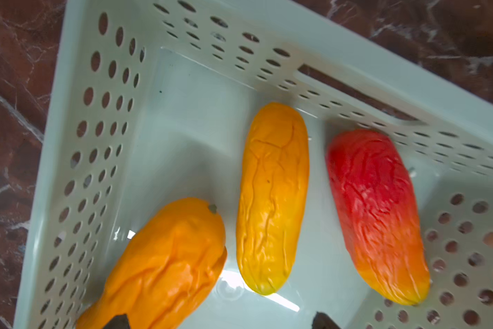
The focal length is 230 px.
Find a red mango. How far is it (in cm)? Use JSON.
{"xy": [374, 214], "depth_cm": 14.8}
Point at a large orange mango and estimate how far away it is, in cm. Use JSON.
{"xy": [161, 276], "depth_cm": 14.5}
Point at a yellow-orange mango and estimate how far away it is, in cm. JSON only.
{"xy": [273, 200], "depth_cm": 14.6}
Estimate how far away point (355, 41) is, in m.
0.091
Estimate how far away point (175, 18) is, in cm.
11.4
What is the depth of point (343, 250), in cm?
20.0
